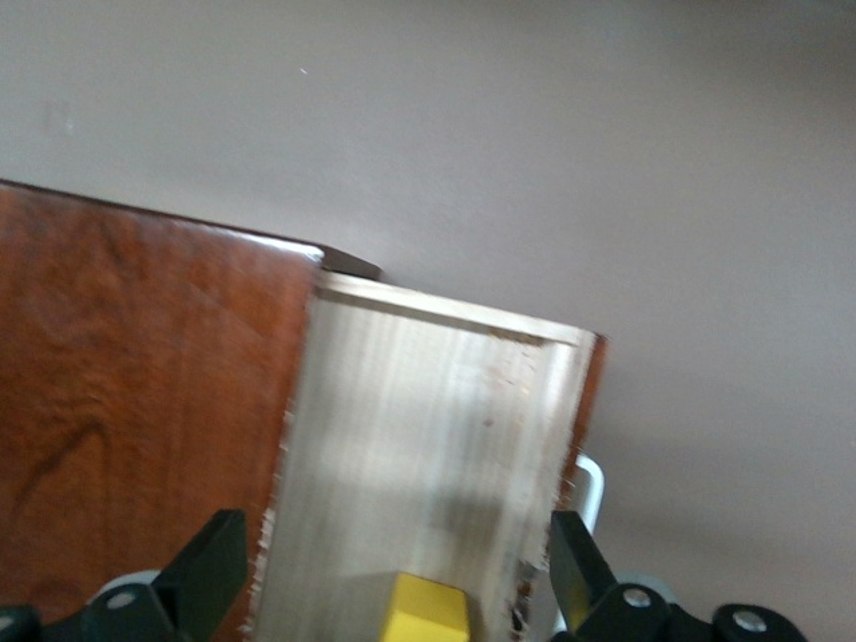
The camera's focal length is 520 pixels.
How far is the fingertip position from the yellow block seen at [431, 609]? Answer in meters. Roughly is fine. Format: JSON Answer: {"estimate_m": 0.21}
